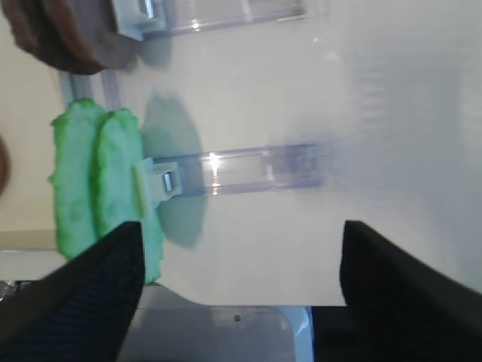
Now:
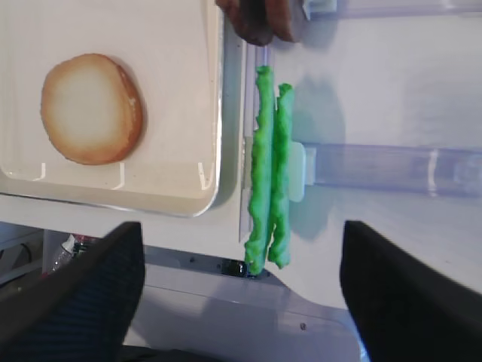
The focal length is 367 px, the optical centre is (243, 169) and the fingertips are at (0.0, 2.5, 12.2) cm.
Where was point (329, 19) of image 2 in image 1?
[164, 37]
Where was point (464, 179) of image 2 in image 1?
[307, 171]
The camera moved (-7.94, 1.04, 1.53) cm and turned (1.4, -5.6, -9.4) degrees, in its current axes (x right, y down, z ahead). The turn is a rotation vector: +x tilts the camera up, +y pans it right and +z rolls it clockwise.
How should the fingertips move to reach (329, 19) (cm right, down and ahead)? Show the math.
In image 1: (164, 37)
Lens distortion: small
Without the rotation = (164, 37) rotated by (-1.4, 5.6, 9.4) degrees = (222, 41)
Disparity in x = 222 − 329 = -107 px
Pixels from centre = 222 − 243 = -21 px
Depth = (focal length × move right − pixels from centre × move ahead) / disparity = (367 × (-7.94) − (-21) × 1.53) / (-107) = (-2913.98 − (-32.13)) / (-107) = -2881.85 / (-107) = 26.9 cm
Right of the camera = (x − centre x) × depth / focal length = (329 − 243) × 26.9 / 367 = 6.3 cm
Down from the camera = (y − centre y) × depth / focal length = (19 − 169) × 26.9 / 367 = -11.0 cm
Offset = (right, down, depth) − fingertips = (6.3, -11.0, 26.9) − (0.0, 2.5, 12.2) = (6.3, -13.5, 14.7) cm
Would the fingertips close on that exact spot? no
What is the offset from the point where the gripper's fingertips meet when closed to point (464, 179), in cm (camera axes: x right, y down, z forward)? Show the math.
In image 1: (307, 171)
Lens distortion: small
Without the rotation = (307, 171) rotated by (-1.4, 5.6, 9.4) degrees = (343, 194)
Disparity in x = 343 − 464 = -121 px
Pixels from centre = 343 − 243 = 100 px
Depth = (focal length × move right − pixels from centre × move ahead) / disparity = (367 × (-7.94) − 100 × 1.53) / (-121) = (-2913.98 − 153) / (-121) = -3066.98 / (-121) = 25.3 cm
Right of the camera = (x − centre x) × depth / focal length = (464 − 243) × 25.3 / 367 = 15.2 cm
Down from the camera = (y − centre y) × depth / focal length = (179 − 169) × 25.3 / 367 = 0.7 cm
Offset = (right, down, depth) − fingertips = (15.2, 0.7, 25.3) − (0.0, 2.5, 12.2) = (15.2, -1.8, 13.1) cm
Would the fingertips close on that exact spot? no
